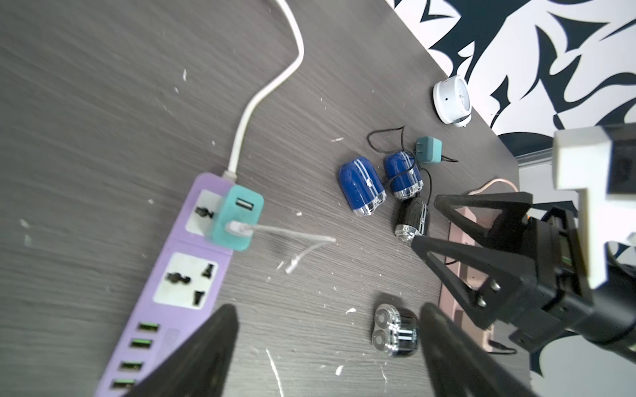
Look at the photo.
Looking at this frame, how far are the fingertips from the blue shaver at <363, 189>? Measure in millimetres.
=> 205 mm.
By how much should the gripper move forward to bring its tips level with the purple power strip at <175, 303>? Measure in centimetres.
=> 4.7 cm.
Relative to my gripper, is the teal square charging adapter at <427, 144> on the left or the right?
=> Right.
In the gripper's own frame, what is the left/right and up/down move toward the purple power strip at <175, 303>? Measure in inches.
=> Left by 4.2 in, down by 2.1 in.
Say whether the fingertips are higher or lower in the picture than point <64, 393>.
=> Higher.
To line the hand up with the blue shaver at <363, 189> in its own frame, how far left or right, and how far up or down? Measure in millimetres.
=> Right by 51 mm, down by 39 mm.
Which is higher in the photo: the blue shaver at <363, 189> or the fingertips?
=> The blue shaver at <363, 189>.
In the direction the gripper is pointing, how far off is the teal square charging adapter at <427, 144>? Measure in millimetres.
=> 332 mm.
